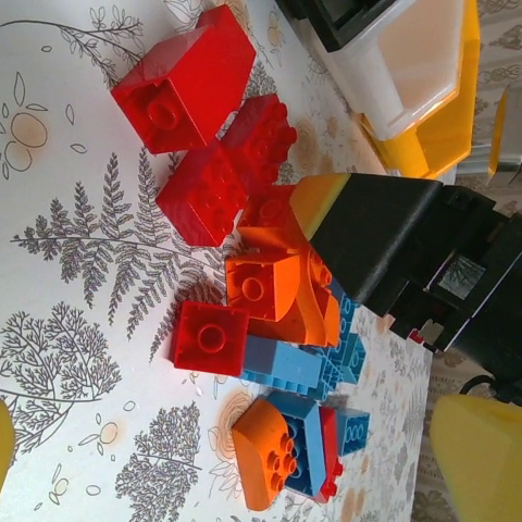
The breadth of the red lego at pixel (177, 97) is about 4 centimetres.
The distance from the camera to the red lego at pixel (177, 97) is 15 centimetres.
